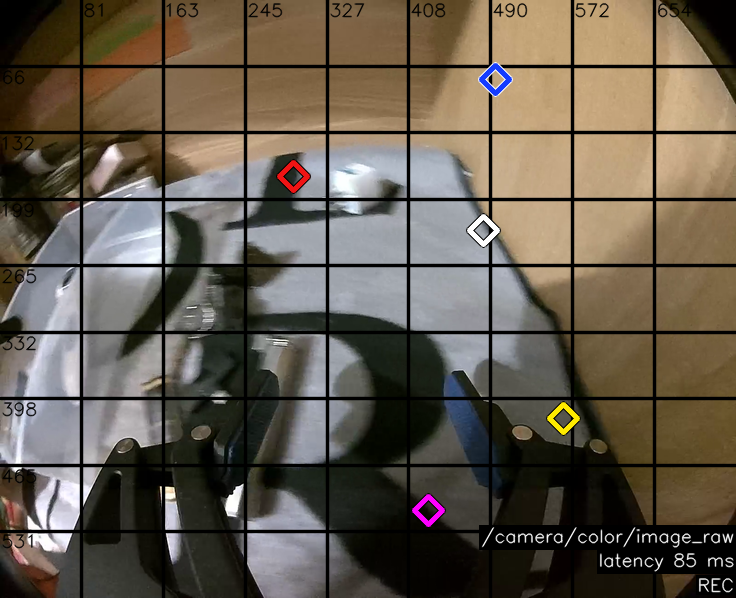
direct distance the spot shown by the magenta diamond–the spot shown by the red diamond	32.1 centimetres.
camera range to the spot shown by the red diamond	28.9 centimetres.
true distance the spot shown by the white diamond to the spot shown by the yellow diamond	16.1 centimetres.
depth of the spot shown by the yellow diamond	11.4 centimetres.
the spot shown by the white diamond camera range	21.8 centimetres.
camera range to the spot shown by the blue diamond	15.3 centimetres.
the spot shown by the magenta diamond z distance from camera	10.5 centimetres.
